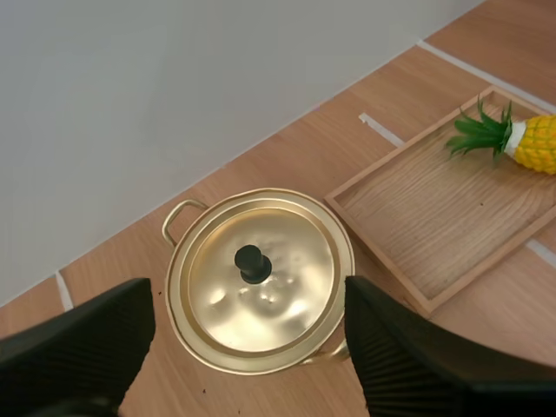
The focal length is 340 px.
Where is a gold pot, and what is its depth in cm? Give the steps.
Location: (261, 280)
Edge pixels: (255, 190), (264, 373)
Apparent size = √((264 - 255)² + (373 - 190)²) = 183 px
Real size ≈ 16.7 cm
Depth = focal length × real size / apparent size = 340 × 16.7 / 183 = 31.0 cm
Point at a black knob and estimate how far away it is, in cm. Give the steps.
Location: (253, 263)
Edge pixels: (244, 245), (262, 281)
Apparent size = √((262 - 244)² + (281 - 245)²) = 40 px
Real size ≈ 3.4 cm
Depth = focal length × real size / apparent size = 340 × 3.4 / 40 = 28.9 cm
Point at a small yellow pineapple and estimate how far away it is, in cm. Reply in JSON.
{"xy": [521, 140], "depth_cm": 33.0}
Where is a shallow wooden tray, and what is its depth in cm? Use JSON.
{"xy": [417, 218], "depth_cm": 36.0}
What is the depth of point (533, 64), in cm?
45.0
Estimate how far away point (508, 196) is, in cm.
35.0
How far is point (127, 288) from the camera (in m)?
0.10
